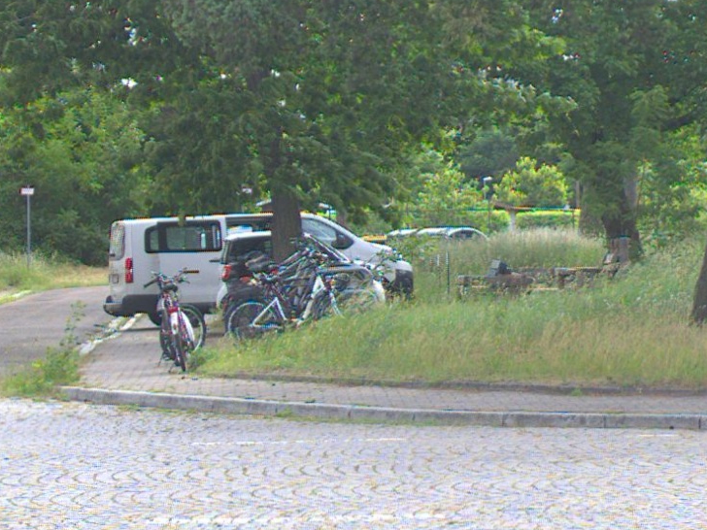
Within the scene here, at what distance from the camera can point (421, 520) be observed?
17.0 m

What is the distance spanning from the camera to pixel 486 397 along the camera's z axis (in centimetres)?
2820

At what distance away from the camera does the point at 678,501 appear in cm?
1782

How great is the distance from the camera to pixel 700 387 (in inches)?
1083

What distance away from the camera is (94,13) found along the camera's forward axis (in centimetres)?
4626

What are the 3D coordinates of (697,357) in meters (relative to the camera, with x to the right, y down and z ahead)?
(3.00, 0.80, 29.00)

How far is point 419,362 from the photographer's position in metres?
30.9

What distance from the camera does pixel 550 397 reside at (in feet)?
91.4

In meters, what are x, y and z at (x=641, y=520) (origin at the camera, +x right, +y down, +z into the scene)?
(1.45, 1.28, 16.70)

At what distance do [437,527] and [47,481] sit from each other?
3787mm

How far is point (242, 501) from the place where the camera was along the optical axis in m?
18.3

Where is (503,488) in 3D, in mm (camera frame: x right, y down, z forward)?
(838, 1243, 18559)

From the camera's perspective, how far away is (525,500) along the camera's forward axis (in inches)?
707
